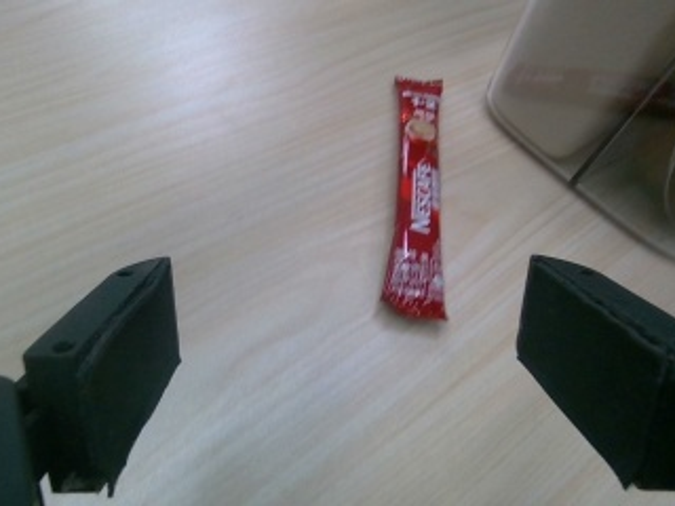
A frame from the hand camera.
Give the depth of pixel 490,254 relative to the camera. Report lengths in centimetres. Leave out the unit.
20.8

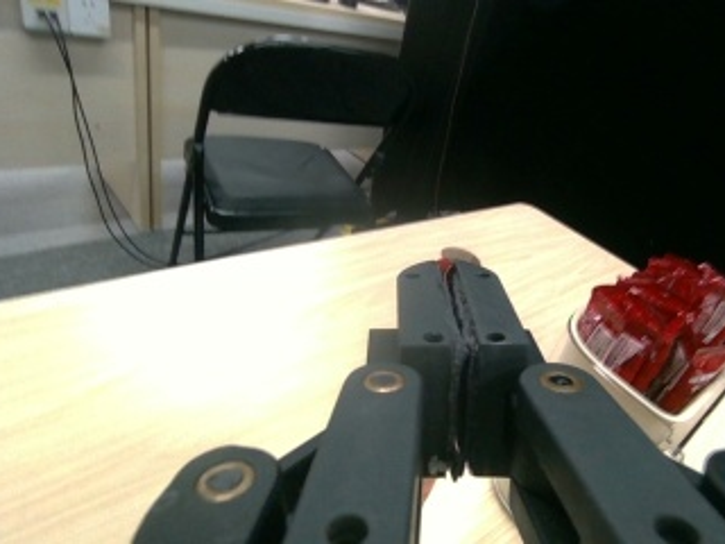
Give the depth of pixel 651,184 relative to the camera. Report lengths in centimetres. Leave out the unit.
125.1

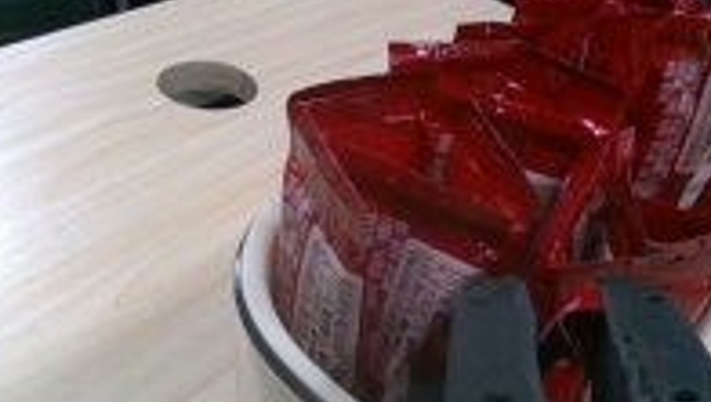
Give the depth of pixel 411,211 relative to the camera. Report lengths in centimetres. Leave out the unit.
11.7

